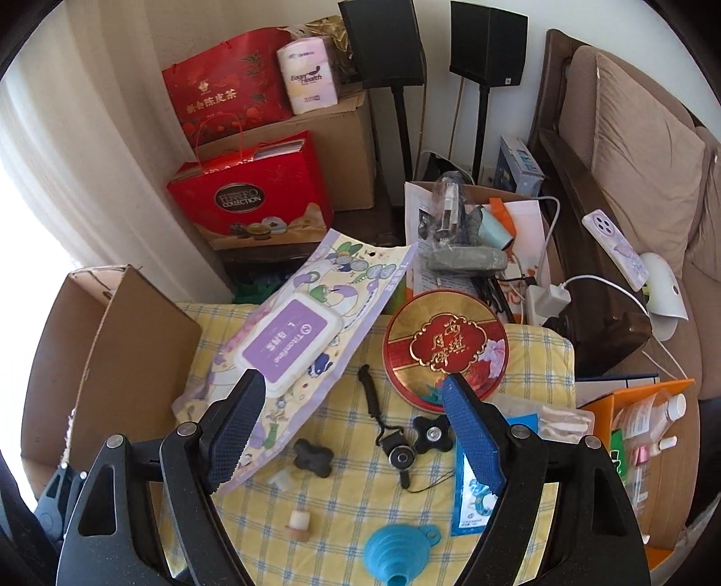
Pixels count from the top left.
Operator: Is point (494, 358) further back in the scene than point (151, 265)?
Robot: No.
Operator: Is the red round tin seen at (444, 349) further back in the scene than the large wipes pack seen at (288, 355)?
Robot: No.
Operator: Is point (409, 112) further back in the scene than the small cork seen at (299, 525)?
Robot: Yes.
